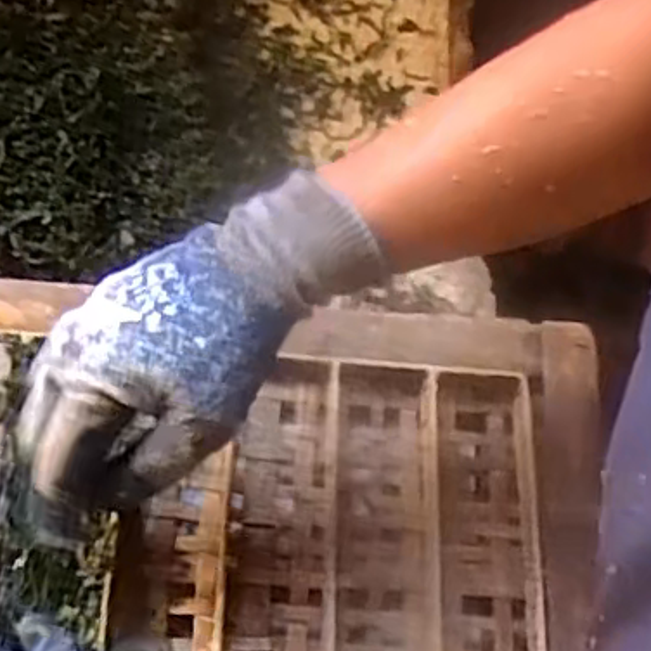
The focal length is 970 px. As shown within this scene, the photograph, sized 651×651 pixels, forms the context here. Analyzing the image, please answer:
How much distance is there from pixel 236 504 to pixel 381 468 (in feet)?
0.303

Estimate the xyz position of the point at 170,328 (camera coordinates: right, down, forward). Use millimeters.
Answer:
(-66, 1, 410)

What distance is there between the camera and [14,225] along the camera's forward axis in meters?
0.690

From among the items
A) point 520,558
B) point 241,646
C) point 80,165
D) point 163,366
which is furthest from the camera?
point 80,165

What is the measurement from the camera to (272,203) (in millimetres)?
428

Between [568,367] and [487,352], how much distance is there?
5.2cm

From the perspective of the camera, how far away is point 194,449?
0.422m

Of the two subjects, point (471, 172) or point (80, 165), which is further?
point (80, 165)

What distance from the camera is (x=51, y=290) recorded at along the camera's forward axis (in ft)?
1.897

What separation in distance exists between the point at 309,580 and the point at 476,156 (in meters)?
0.261

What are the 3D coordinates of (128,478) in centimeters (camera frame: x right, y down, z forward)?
(-8.7, 6.8, 42.5)

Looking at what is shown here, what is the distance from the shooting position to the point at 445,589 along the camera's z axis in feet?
1.808

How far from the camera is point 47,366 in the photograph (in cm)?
43.4

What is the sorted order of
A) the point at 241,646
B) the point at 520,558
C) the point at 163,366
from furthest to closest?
the point at 520,558 → the point at 241,646 → the point at 163,366

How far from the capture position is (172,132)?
0.745m

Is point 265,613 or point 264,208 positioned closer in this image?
point 264,208

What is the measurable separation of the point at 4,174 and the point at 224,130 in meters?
0.167

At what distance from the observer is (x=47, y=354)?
44.1 cm

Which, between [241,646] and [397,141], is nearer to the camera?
[397,141]

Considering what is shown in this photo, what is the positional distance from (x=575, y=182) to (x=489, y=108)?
5.0cm

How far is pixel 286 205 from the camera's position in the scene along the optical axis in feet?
1.387

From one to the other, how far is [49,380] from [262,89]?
1.283 feet

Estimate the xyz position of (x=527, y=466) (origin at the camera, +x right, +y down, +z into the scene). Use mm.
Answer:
(124, 87, 595)
